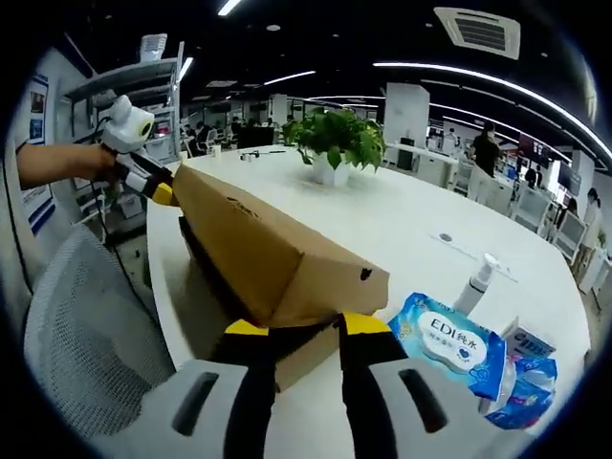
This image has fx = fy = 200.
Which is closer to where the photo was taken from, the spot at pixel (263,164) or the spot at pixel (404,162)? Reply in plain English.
Going with the spot at pixel (263,164).
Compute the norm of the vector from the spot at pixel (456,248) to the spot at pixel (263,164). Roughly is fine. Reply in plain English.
It comes to 95cm.
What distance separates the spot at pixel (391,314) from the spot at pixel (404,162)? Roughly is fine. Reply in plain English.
It comes to 498cm.
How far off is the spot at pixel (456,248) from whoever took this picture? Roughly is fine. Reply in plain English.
About 40cm.
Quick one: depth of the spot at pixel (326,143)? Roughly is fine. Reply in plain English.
The camera is 62cm from the spot at pixel (326,143).
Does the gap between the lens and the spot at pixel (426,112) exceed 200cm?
Yes.
